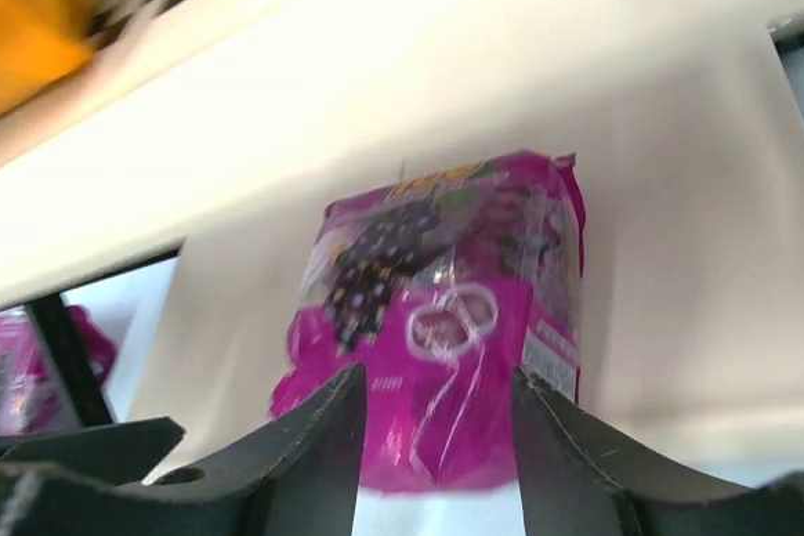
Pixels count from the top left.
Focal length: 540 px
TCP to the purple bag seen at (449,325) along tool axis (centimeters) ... 4.6
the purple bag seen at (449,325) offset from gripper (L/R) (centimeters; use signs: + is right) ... +0.4
